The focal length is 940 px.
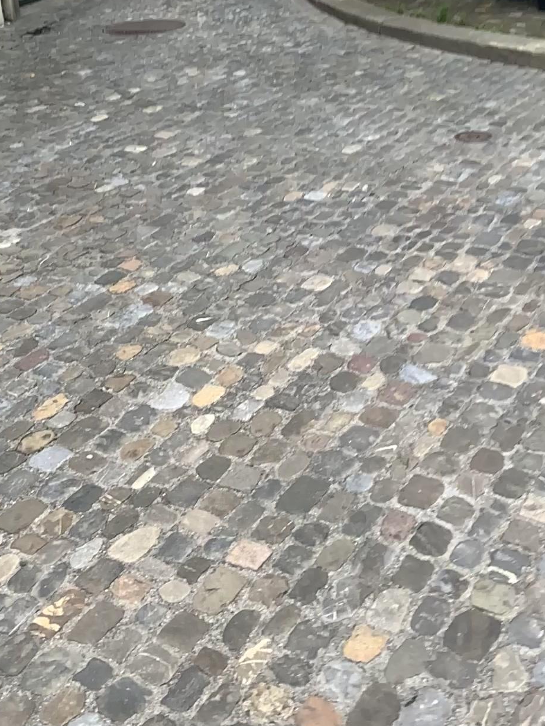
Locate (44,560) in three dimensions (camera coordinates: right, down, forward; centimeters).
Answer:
(-53, 46, 218)

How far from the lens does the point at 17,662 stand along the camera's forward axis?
1.91 metres

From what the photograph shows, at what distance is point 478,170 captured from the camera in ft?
14.0

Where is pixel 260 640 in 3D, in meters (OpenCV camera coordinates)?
(-0.02, 0.57, 1.95)

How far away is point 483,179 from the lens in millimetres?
4185

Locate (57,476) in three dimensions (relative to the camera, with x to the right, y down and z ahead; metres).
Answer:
(-0.56, 0.29, 2.44)

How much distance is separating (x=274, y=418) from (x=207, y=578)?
65cm

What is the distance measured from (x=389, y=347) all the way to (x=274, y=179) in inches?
61.3

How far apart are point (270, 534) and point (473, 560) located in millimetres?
468

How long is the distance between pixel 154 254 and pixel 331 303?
809mm

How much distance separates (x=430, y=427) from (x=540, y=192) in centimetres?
189

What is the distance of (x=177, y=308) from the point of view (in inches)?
128

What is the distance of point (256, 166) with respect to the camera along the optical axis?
4.42 metres

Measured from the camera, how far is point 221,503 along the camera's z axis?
2.34m

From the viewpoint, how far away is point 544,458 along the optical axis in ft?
8.05

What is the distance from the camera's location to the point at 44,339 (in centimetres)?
309

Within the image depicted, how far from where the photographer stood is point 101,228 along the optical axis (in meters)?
3.93
